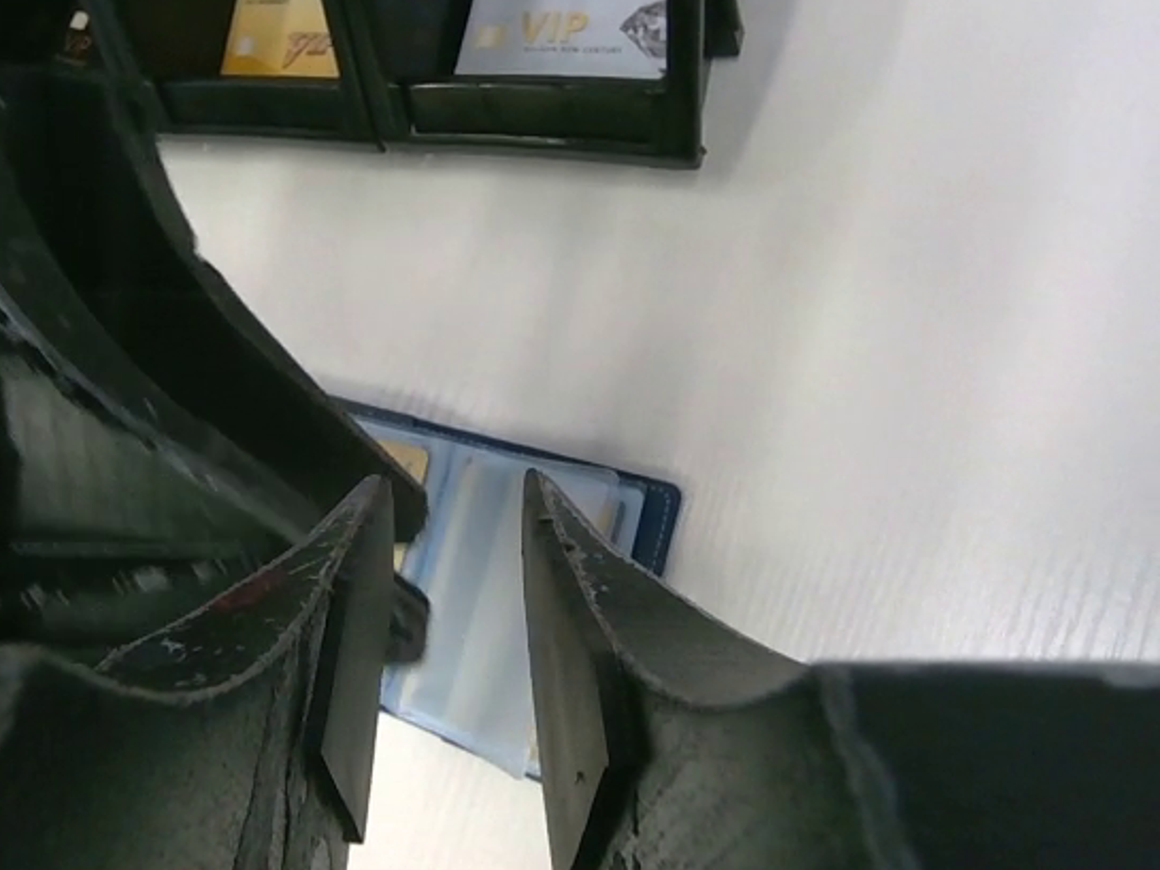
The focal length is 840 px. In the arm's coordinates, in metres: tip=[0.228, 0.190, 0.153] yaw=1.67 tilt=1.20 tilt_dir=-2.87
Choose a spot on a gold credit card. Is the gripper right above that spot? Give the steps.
Gold credit card: pixel (277, 37)
Where the gripper would land: (640, 553)
Error right in the image ≈ -0.144 m
Error up in the image ≈ 0.228 m
Image right, in the arm's axes = (cos(yaw), sin(yaw)) = (cos(1.67), sin(1.67)) = (-0.099, 0.995)
Image up, in the arm's axes = (-sin(yaw), cos(yaw)) = (-0.995, -0.099)
Move = error right × image right + error up × image up = -0.144 × (-0.099, 0.995) + 0.228 × (-0.995, -0.099) = (-0.213, -0.166) m
New position = tip + move = (0.228, 0.190) + (-0.213, -0.166) = (0.015, 0.024) m
Length of the move = √((-0.213)² + (-0.166)²) = 0.270 m
Lined up (within 0.02 m)? 0.270 ≥ 0.02, so no
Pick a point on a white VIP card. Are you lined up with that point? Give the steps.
White VIP card: pixel (575, 20)
Where the gripper would land: (640, 553)
Error right in the image ≈ -0.008 m
Error up in the image ≈ 0.192 m
Image right, in the arm's axes = (cos(yaw), sin(yaw)) = (cos(1.67), sin(1.67)) = (-0.099, 0.995)
Image up, in the arm's axes = (-sin(yaw), cos(yaw)) = (-0.995, -0.099)
Move = error right × image right + error up × image up = -0.008 × (-0.099, 0.995) + 0.192 × (-0.995, -0.099) = (-0.190, -0.027) m
New position = tip + move = (0.228, 0.190) + (-0.190, -0.027) = (0.038, 0.163) m
Length of the move = √((-0.190)² + (-0.027)²) = 0.192 m
Lined up (within 0.02 m)? 0.192 ≥ 0.02, so no
